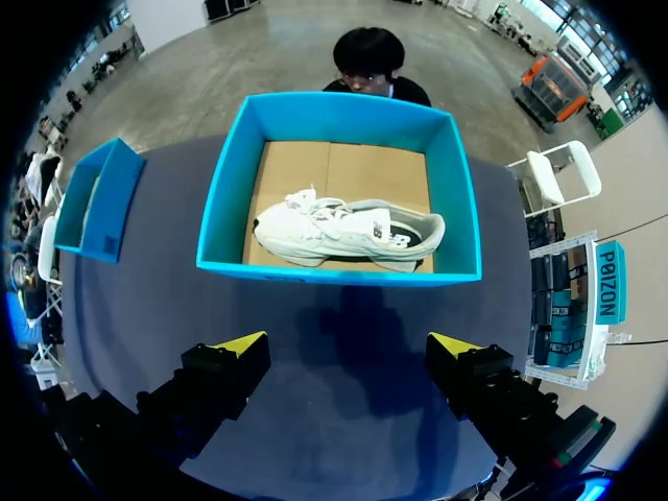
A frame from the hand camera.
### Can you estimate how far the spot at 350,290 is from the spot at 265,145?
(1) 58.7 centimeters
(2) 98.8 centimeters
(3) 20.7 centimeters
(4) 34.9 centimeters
(4) 34.9 centimeters

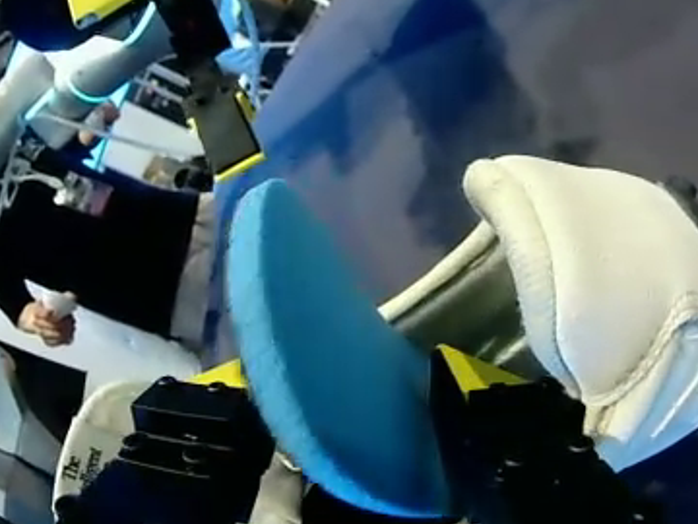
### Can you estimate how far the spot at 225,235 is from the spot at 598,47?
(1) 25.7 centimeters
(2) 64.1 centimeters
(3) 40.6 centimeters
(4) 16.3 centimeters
(2) 64.1 centimeters

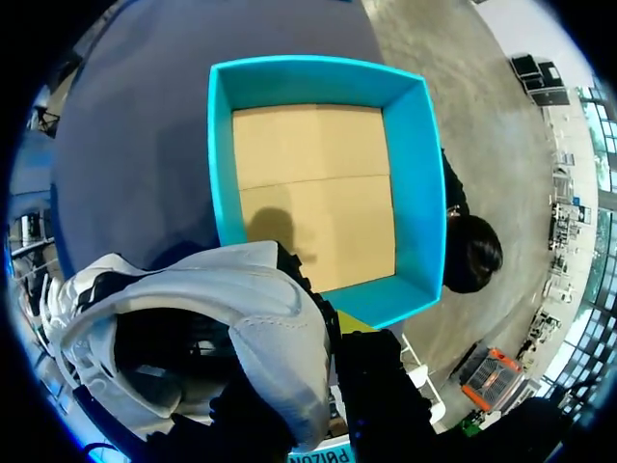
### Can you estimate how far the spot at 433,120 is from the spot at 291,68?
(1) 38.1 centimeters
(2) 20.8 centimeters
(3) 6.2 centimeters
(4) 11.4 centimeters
(2) 20.8 centimeters

